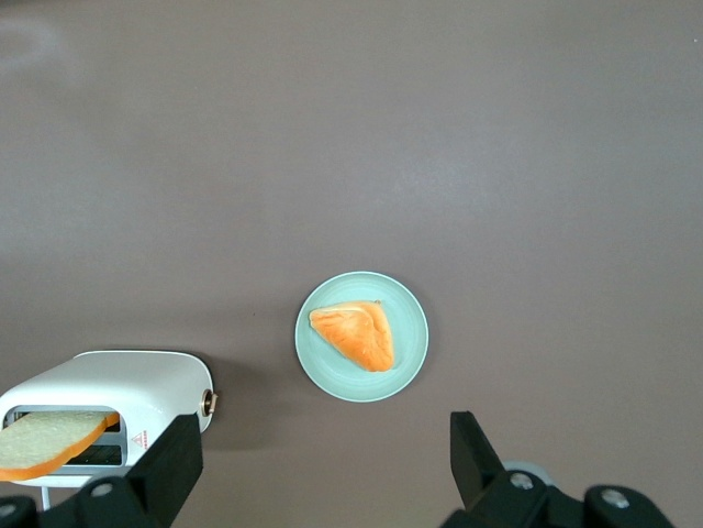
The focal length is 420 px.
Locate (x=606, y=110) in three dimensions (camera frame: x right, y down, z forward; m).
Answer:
(0.378, -0.233, 0.633)

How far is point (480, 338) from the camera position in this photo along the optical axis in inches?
25.94

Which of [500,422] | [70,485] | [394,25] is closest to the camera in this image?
[70,485]

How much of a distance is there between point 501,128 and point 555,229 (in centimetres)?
17.5

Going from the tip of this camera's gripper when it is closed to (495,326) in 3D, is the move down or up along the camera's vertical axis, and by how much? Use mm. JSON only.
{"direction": "down", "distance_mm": 42}

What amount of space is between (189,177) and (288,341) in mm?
295

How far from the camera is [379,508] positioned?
68.1 centimetres

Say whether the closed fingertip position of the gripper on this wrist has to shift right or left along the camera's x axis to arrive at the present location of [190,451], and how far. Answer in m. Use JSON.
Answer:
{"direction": "left", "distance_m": 0.042}

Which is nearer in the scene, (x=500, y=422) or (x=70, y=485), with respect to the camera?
(x=70, y=485)

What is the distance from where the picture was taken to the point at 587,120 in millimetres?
634

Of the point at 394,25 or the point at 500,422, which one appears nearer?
the point at 394,25

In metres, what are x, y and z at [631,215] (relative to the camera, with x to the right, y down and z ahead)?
(0.421, -0.077, 0.644)

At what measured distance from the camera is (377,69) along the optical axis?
632 millimetres

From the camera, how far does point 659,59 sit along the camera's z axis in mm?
627

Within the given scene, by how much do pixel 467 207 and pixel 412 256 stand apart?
0.112 meters

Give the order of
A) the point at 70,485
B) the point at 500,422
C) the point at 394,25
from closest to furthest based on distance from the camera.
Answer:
the point at 70,485 < the point at 394,25 < the point at 500,422

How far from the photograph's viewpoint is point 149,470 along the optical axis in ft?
0.344

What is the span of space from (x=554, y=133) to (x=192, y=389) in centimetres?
64.9

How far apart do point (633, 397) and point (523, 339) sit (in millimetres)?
201

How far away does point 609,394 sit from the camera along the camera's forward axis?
664 mm

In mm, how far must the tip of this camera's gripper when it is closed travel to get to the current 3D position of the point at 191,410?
499

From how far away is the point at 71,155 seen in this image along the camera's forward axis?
0.646m

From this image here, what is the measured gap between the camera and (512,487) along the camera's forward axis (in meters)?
0.093

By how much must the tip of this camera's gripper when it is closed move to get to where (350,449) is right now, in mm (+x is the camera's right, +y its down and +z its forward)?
(1, 241, 519)

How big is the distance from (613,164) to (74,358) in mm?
863

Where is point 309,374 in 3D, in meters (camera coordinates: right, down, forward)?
(-0.072, 0.166, 0.643)

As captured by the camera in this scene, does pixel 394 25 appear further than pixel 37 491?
No
